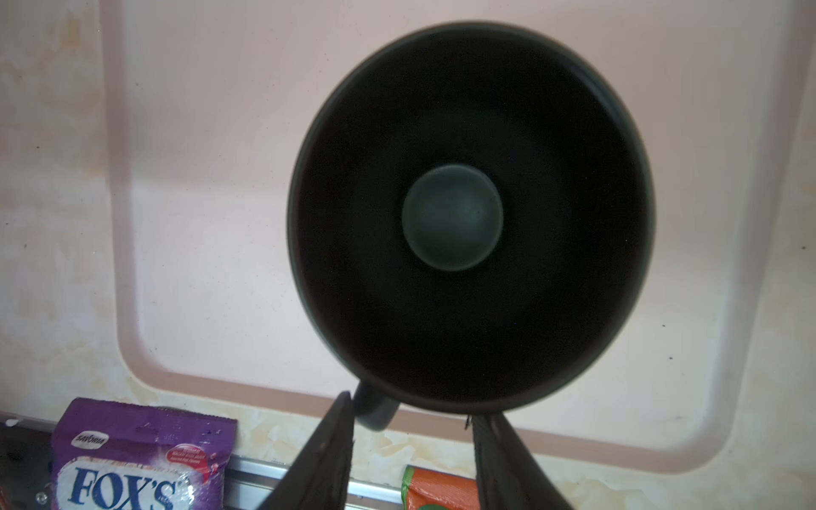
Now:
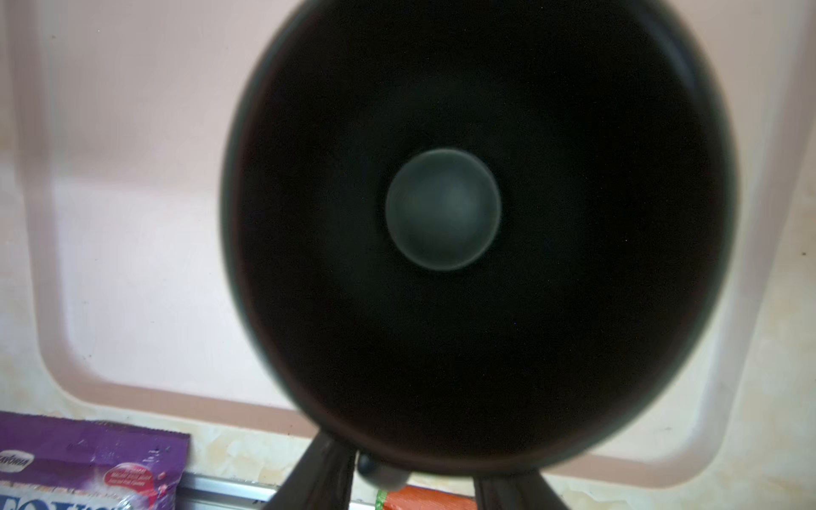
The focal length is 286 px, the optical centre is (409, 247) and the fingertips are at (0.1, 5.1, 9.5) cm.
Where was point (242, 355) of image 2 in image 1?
[283, 348]
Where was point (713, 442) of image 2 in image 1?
[722, 429]
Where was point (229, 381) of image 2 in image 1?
[272, 371]
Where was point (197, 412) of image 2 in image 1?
[246, 398]
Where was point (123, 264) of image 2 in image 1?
[186, 268]
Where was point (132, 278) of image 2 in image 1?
[193, 280]
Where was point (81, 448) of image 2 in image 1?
[147, 430]
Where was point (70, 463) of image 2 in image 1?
[138, 442]
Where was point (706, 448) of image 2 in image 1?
[716, 435]
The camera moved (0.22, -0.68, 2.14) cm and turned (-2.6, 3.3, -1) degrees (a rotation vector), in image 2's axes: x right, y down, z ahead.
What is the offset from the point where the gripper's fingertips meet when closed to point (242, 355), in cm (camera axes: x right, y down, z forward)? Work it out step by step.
Same point in image 1: (283, 348)
Lens distortion: small
Without the rotation = (283, 348) rotated by (2.6, -3.3, 1) degrees = (263, 334)
Parallax in x = 263 − 242 = 21 px
Pixels from centre = 263 − 409 = -146 px
Depth = (focal length × move right − pixels from centre × move ahead) ÷ parallax = (286 × 0.22 − (-146) × 2.14) ÷ 21 = (62.92 − (-312.44)) ÷ 21 = 375.36 ÷ 21 = 17.9 cm
Right of the camera ≈ -10.4 cm
Down from the camera ≈ 6.3 cm
Offset = (right, down, depth) − fingertips = (-10.4, 6.3, 17.9) − (0.1, 5.1, 9.5) = (-10.5, 1.2, 8.4) cm
Would closing now pinch that exact spot? no
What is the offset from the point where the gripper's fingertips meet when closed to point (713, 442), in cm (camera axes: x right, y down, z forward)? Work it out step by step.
Same point in image 1: (722, 429)
Lens distortion: small
Without the rotation = (722, 429) rotated by (2.6, -3.3, 1) degrees = (678, 406)
Parallax in y = 406 − 442 = -36 px
Pixels from centre = 406 − 247 = 159 px
Depth = (focal length × move down − pixels from centre × move ahead) ÷ parallax = (286 × (-0.68) − 159 × 2.14) ÷ (-36) = (-194.48 − 340.26) ÷ (-36) = -534.74 ÷ (-36) = 14.9 cm
Right of the camera ≈ 15.9 cm
Down from the camera ≈ 9.6 cm
Offset = (right, down, depth) − fingertips = (15.9, 9.6, 14.9) − (0.1, 5.1, 9.5) = (15.8, 4.5, 5.4) cm
Would closing now pinch that exact spot? no
